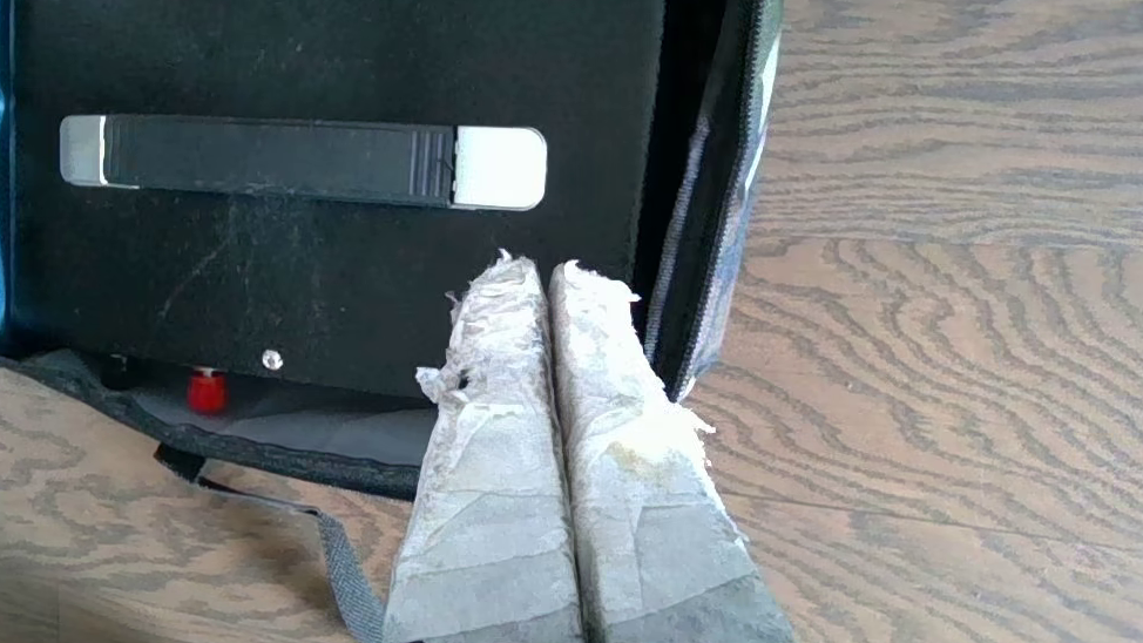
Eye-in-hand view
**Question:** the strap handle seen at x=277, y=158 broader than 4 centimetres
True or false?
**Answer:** False

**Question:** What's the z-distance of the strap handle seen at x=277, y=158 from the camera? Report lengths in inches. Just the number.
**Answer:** 10.0

